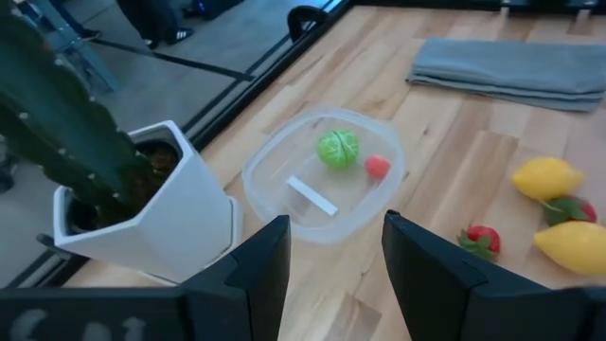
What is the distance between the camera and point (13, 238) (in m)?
1.809

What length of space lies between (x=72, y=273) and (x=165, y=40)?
136.78 inches

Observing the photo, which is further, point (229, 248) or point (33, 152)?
point (229, 248)

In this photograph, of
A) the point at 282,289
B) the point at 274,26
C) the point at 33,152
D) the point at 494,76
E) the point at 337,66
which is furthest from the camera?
the point at 274,26

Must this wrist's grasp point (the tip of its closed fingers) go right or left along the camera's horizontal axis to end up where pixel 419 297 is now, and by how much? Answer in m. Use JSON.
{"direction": "right", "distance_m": 0.019}

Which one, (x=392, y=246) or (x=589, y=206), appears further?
(x=589, y=206)

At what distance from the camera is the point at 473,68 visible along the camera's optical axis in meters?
0.437

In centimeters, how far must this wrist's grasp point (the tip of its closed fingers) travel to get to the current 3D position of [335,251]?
23.3

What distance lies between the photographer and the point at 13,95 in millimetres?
183

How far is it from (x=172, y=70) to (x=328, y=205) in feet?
9.324

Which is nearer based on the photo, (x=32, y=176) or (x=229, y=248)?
(x=229, y=248)

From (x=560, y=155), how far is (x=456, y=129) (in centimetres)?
11.1

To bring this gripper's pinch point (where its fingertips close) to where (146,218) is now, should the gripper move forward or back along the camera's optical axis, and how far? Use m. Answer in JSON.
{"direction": "forward", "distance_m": 0.131}

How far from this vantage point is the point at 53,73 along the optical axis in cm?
19.8

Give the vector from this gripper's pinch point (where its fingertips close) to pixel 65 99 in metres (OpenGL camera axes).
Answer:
(-0.175, 0.070, -0.099)

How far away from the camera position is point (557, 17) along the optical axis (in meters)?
0.487

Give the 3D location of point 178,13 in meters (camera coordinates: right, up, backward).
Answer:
(-1.463, 1.834, -3.484)

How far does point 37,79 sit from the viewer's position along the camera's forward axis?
19.3 centimetres

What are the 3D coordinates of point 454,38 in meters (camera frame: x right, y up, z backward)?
(0.255, 0.232, -0.522)

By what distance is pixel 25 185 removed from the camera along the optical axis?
2.142m

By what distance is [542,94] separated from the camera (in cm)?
38.9

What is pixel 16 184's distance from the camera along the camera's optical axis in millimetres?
2173

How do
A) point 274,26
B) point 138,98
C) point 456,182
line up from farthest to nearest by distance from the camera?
point 274,26 → point 138,98 → point 456,182

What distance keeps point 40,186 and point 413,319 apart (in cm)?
274.1

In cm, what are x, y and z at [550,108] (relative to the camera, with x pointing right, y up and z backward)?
(30.5, 8.2, -37.8)

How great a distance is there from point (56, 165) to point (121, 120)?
2.560m

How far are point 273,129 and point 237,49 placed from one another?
97.75 inches
